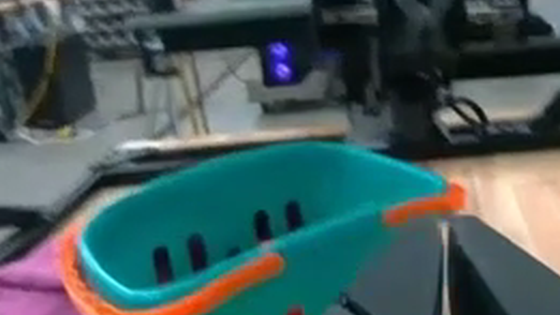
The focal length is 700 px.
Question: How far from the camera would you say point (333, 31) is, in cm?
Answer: Point (333, 31) sits about 60.6 cm away.

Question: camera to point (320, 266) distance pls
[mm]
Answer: The depth is 383 mm.

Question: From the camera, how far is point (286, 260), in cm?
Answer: About 37.2 cm from the camera.

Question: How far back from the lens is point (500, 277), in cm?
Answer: The camera is 7.9 cm from point (500, 277).

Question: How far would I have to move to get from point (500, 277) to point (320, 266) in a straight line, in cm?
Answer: Just about 30.7 cm.

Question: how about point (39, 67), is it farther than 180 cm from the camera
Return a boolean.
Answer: true

